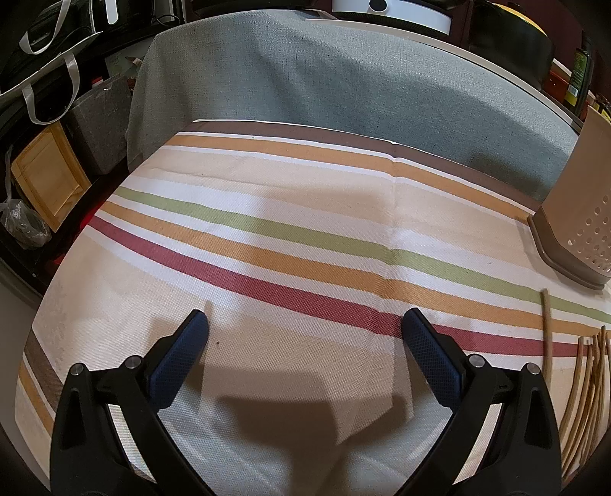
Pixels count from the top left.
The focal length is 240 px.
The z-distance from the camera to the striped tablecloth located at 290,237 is 15 cm.
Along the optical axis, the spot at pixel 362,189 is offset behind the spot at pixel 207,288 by 5 cm.
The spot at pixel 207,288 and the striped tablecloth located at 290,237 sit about 6 cm from each other.
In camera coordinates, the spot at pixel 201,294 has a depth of 12 cm.
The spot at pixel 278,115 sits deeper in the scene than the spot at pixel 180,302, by 23 cm.
